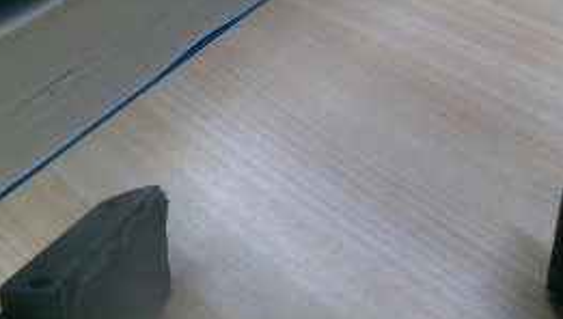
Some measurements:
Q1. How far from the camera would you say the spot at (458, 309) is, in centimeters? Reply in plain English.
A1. The estimated depth of the spot at (458, 309) from the camera is 9.5 centimeters.

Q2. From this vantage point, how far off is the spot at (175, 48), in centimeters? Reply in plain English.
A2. Looking through the camera, the spot at (175, 48) is about 13.3 centimeters away.

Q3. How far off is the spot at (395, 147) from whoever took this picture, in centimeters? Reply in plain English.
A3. The range from the camera to the spot at (395, 147) is 11.7 centimeters.

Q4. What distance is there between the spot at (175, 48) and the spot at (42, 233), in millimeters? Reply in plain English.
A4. A straight line from the spot at (175, 48) to the spot at (42, 233) would be 59 millimeters long.

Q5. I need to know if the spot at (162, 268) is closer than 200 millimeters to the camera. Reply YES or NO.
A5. YES

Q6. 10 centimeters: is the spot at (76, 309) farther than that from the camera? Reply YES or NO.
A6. NO

